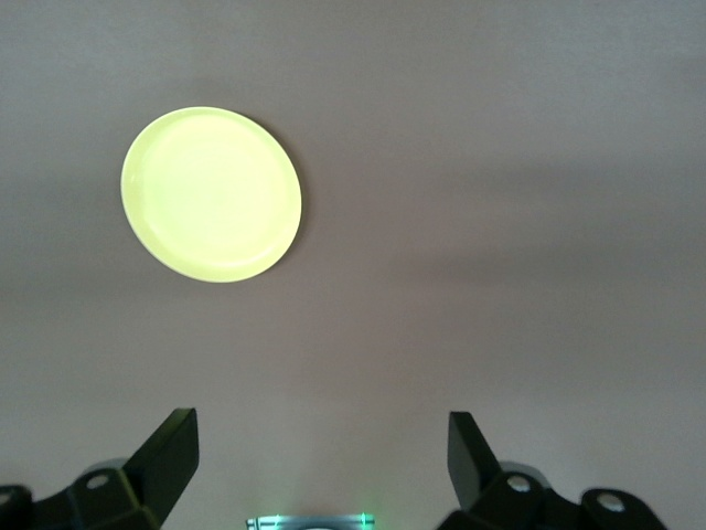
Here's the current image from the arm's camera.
Query: How far apart sideways are the gripper tips and the yellow plate at (211,193), and in what direction? No need to be exact.
Result: Should be 141 mm left.
Query: How far forward along the gripper's pointing direction does the yellow plate at (211,193) sit relative to the gripper's fingertips? No need to be exact.
Result: Close to 307 mm.
